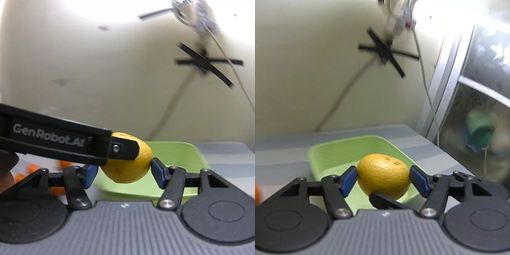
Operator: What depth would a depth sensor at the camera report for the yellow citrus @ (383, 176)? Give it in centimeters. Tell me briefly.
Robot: Roughly 11.6cm.
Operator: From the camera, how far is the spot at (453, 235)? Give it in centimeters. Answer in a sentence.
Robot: I'd estimate 4.0cm.
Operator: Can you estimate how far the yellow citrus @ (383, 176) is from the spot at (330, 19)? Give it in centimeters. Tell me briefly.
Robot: About 33.6cm apart.
